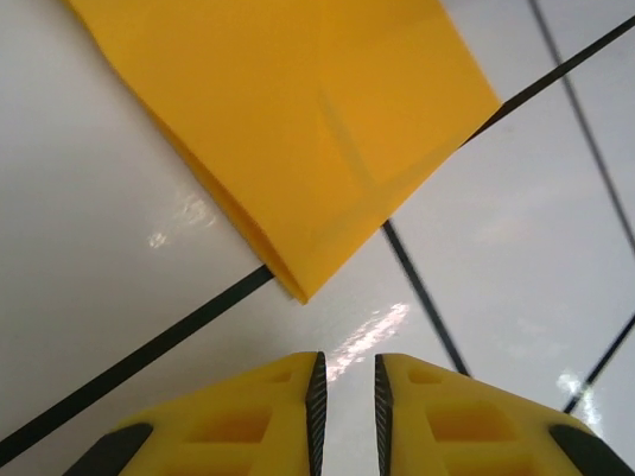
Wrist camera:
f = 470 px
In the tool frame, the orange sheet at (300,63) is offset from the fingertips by 0.013 m left, 0.051 m up and 0.055 m forward.
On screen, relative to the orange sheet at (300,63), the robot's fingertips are lower.
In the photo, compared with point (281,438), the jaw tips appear higher.
